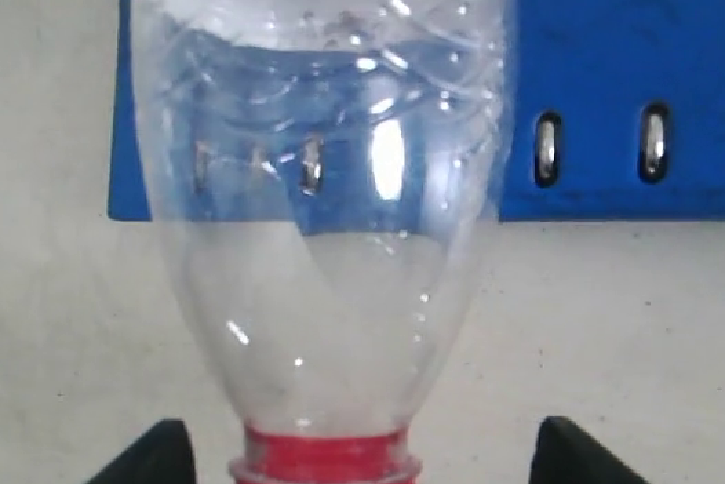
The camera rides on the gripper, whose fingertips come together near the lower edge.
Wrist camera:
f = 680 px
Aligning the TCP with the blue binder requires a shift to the right.
